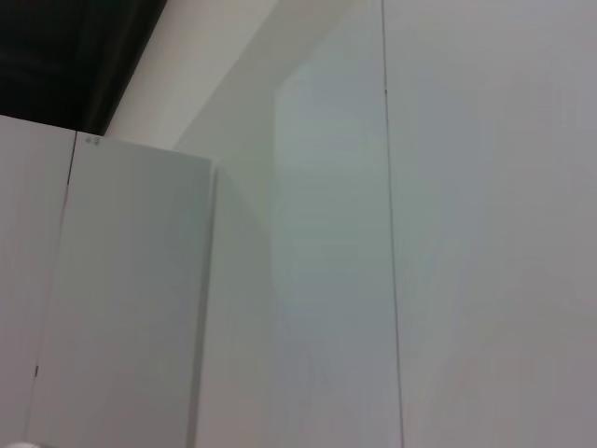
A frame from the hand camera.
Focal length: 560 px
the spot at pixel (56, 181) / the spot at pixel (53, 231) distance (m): 0.12
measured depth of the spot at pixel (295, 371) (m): 0.92
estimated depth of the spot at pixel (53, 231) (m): 1.31
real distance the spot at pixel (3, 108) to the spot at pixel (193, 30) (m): 2.34
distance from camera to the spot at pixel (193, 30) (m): 1.85
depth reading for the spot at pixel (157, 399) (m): 1.28
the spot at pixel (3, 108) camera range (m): 3.61
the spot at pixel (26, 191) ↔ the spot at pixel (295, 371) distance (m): 0.80
